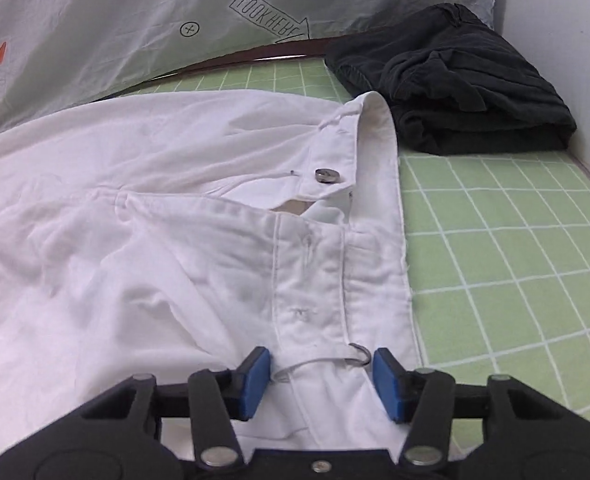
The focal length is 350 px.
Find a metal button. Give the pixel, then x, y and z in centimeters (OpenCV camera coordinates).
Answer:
[327,174], at (2.0, -4.2, 21.8)

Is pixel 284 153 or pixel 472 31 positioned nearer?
pixel 284 153

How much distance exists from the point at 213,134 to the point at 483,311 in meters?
0.251

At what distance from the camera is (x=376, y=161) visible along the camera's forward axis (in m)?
0.265

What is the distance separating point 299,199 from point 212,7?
410mm

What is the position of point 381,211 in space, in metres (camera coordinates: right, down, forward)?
(0.057, -0.019, 0.227)

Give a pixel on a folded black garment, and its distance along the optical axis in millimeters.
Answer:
[452, 80], 246 millimeters

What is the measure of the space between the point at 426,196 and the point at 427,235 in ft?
0.143

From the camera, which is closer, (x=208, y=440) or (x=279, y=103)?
(x=208, y=440)

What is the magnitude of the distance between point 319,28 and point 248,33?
0.109m

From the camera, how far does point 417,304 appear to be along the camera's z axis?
185 millimetres

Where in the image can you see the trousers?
(130, 249)

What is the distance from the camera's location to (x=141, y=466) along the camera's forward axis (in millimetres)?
48

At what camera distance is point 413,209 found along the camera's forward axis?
0.242 meters

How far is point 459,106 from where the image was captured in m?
0.257

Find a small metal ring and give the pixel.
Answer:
(361,350)

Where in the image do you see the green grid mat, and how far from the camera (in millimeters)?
[528, 272], 193 millimeters

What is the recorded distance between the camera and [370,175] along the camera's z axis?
0.254m

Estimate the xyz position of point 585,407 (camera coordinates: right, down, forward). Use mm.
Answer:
(158, 88, 124)

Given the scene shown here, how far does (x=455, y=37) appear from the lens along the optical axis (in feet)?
1.138

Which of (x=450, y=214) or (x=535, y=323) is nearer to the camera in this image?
(x=535, y=323)

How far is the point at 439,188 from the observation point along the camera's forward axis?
0.258 meters

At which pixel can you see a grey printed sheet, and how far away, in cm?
[130,16], 43.1 cm
